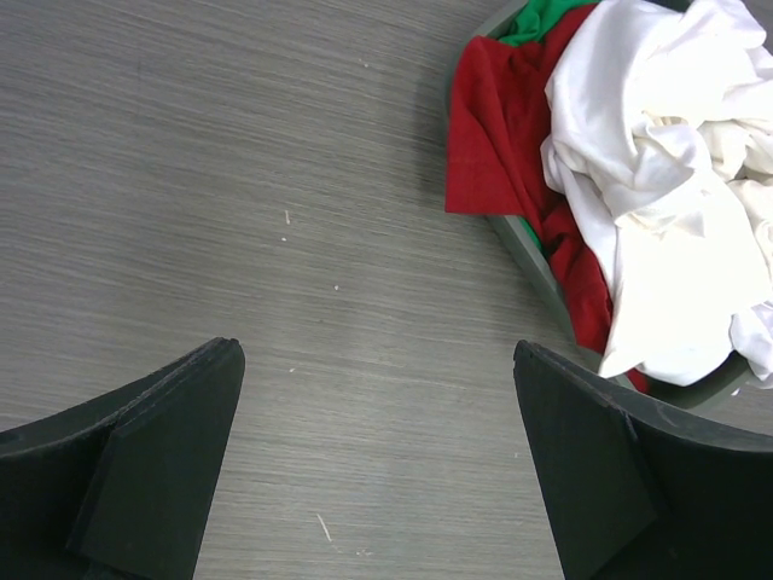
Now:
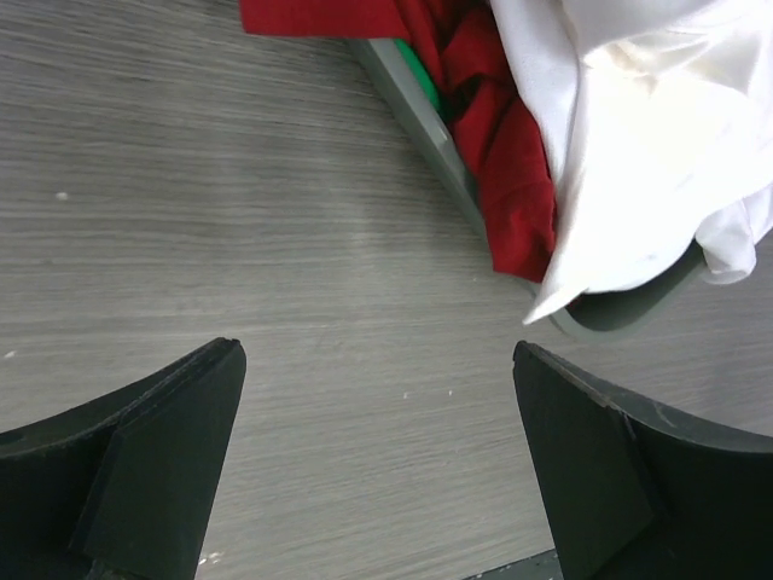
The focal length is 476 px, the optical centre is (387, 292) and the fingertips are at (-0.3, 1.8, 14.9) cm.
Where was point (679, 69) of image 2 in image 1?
[671, 227]
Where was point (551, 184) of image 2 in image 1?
[605, 286]
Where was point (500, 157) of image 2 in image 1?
[575, 273]
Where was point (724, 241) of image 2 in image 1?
[755, 348]
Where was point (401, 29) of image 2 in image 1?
[520, 210]
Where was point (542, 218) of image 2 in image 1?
[601, 303]
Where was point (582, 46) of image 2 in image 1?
[614, 216]
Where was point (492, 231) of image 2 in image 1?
[573, 316]
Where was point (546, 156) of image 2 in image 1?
[601, 272]
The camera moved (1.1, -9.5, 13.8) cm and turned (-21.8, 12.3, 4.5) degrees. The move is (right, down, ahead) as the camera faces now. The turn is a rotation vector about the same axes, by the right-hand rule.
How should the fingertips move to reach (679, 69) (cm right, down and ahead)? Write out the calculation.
Same point in image 1: (671, 227)
Lens distortion: small
Without the rotation = (671, 227) rotated by (21.8, -12.3, -4.5) degrees = (561, 19)
Disparity in x = 561 - 679 = -118 px
Pixels from centre = 561 - 387 = 174 px
Depth = (focal length · move right - pixels from centre · move ahead) / disparity = (476 · 1.1 - 174 · 13.8) / (-118) = (523.6 - 2401.2) / (-118) = -1877.6 / (-118) = 15.9 cm
Right of the camera ≈ 9.9 cm
Down from the camera ≈ -7.6 cm
From the fingertips = (right, down, depth) - fingertips = (9.9, -7.6, 15.9) - (-0.3, 1.8, 14.9) = (10.2, -9.4, 1.0) cm
Would the fingertips close on that exact spot? no
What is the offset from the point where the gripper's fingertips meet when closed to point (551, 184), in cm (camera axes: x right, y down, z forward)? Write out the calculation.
Same point in image 1: (605, 286)
Lens distortion: small
Without the rotation = (605, 286) rotated by (21.8, -12.3, -4.5) degrees = (494, 88)
Disparity in y = 88 - 184 = -96 px
Pixels from centre = 88 - 292 = -204 px
Depth = (focal length · move down - pixels from centre · move ahead) / disparity = (476 · (-9.5) - (-204) · 13.8) / (-96) = (-4522 - (-2815.2)) / (-96) = -1706.8 / (-96) = 17.8 cm
Right of the camera = (x - centre x) · depth / focal length = (551 - 387) · 17.8 / 476 = 6.1 cm
Down from the camera = (y - centre y) · depth / focal length = (184 - 292) · 17.8 / 476 = -4.0 cm
From the fingertips = (right, down, depth) - fingertips = (6.1, -4.0, 17.8) - (-0.3, 1.8, 14.9) = (6.4, -5.8, 2.9) cm
Would the fingertips close on that exact spot? no
